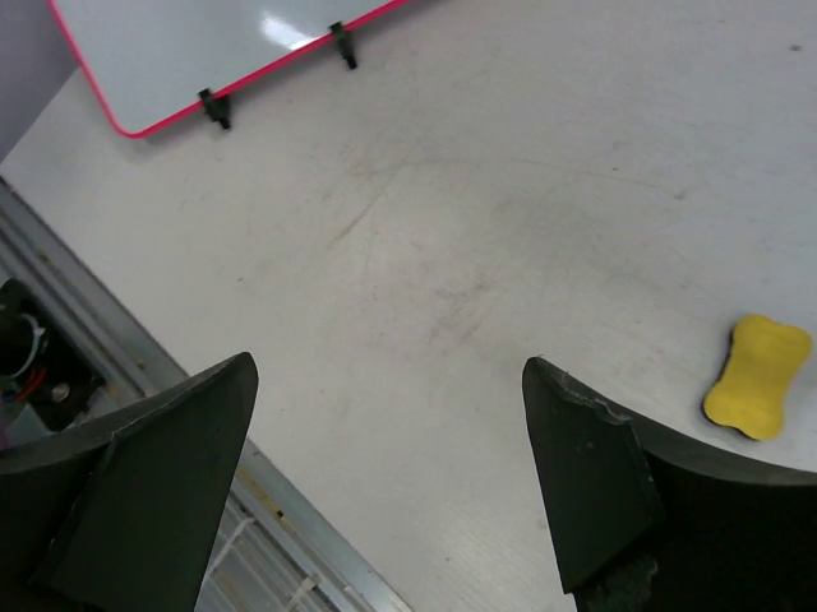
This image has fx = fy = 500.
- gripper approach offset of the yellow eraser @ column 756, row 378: 75 millimeters
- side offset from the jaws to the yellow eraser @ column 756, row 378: Right: 211 millimeters
